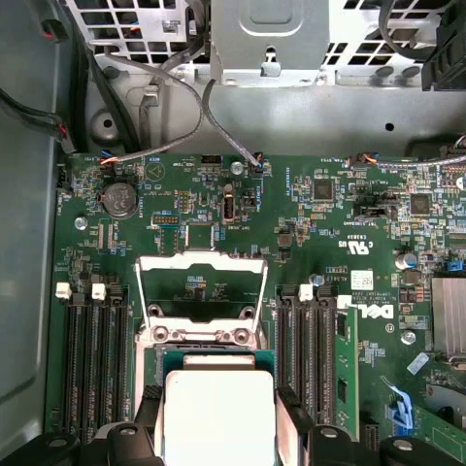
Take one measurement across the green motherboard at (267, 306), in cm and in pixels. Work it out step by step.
Actual span ≈ 22.5 cm
Edges: (51, 301), (432, 310)
Span in the image = √((432 - 51)² + (310 - 301)²) = 381 px
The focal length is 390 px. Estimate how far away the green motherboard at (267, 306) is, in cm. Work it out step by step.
Depth = focal length × actual span / span in the image = 390 × 22.5 / 381 = 23.0 cm
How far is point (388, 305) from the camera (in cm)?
22.4
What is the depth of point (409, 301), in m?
0.222
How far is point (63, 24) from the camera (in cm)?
22.2
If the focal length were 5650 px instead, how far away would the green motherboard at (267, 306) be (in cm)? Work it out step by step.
Depth = focal length × actual span / span in the image = 5650 × 22.5 / 381 = 333.7 cm
